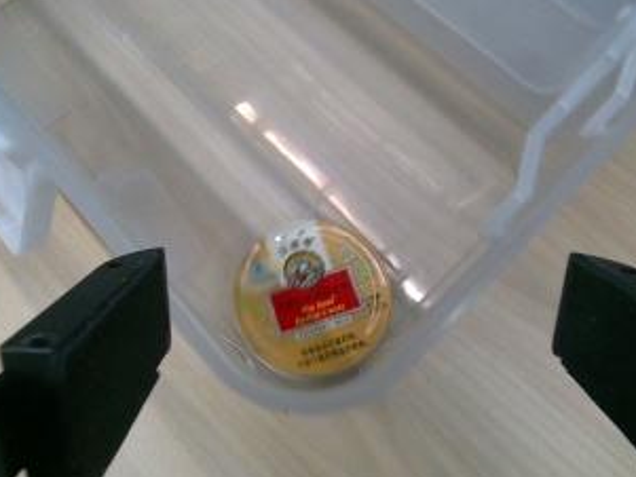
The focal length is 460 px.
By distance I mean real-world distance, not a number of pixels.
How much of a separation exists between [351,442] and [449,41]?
0.784 feet

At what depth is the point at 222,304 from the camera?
0.228 m

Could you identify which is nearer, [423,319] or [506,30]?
[423,319]

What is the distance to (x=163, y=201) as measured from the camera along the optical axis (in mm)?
245

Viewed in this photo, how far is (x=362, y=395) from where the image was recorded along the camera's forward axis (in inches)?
8.49

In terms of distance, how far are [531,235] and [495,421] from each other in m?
0.098

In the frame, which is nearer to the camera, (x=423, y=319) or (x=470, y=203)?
(x=423, y=319)

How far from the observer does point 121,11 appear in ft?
0.940

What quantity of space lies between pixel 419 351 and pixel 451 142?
0.393 ft

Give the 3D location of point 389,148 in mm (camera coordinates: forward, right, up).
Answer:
(260, 41, 51)

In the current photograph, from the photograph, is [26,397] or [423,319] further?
[423,319]

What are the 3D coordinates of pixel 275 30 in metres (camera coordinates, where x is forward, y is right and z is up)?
(0.285, -0.026, 0.130)

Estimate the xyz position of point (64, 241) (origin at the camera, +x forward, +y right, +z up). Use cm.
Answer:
(23.6, -13.1, -0.2)

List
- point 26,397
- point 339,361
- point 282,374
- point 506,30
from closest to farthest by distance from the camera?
1. point 26,397
2. point 339,361
3. point 282,374
4. point 506,30

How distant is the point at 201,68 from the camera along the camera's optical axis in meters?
0.274

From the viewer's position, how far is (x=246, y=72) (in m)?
0.274

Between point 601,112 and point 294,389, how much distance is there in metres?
0.168

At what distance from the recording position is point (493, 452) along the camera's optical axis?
0.209m

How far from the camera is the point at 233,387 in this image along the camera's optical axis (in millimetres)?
215

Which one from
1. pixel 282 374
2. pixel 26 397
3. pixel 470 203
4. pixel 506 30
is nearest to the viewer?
pixel 26 397

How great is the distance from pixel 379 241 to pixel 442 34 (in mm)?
145

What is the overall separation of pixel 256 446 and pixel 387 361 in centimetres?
7.2

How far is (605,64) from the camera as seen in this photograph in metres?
0.125
